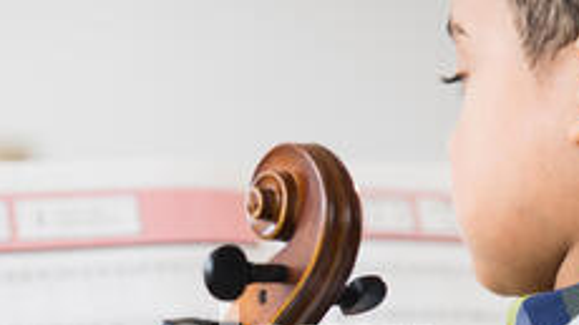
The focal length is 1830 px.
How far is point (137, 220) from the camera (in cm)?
114.0
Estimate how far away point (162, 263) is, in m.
1.14
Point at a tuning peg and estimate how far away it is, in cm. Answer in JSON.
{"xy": [237, 273], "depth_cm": 84.2}
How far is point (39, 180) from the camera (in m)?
1.14
